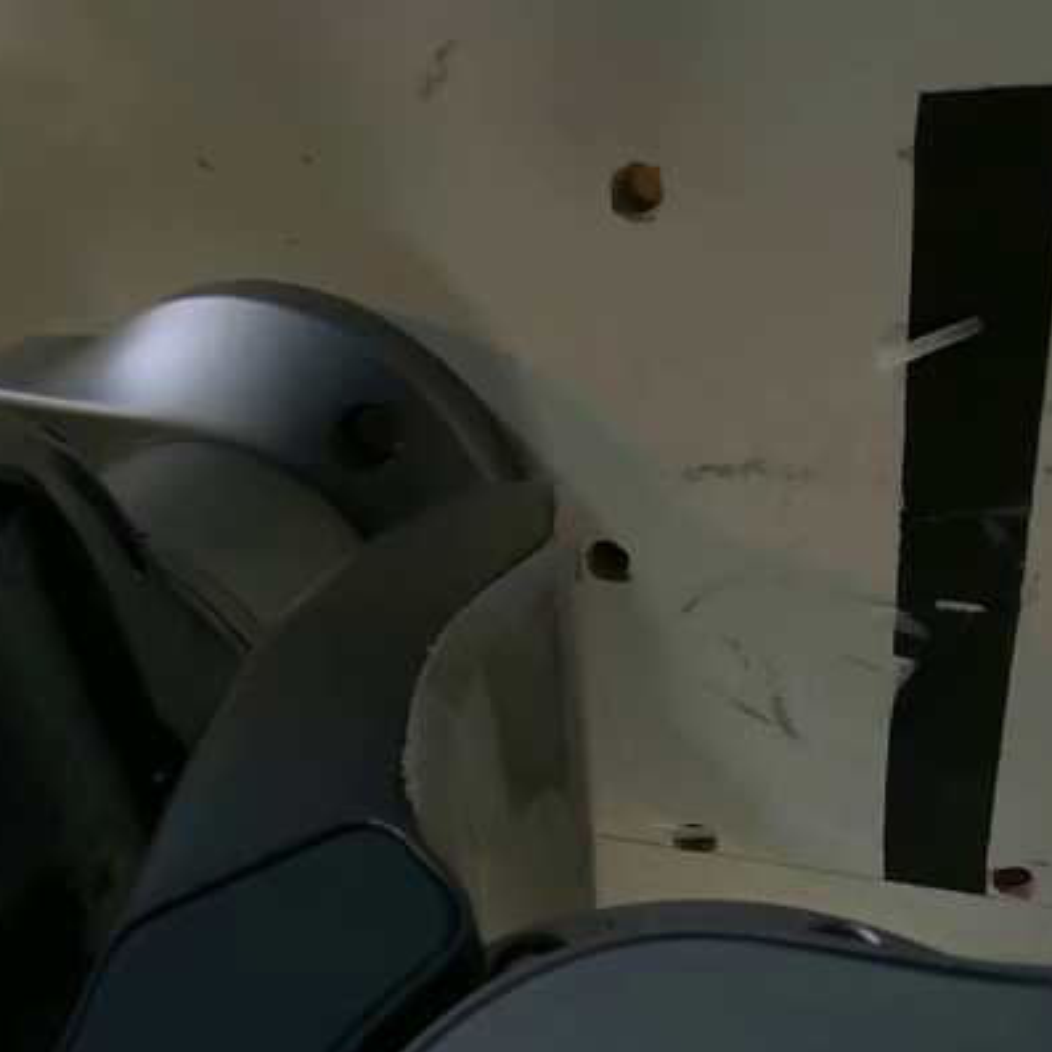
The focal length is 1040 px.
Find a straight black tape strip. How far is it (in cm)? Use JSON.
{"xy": [973, 486], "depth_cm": 16.9}
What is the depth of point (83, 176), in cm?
19.1
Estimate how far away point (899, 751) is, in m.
0.20
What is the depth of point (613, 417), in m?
0.18
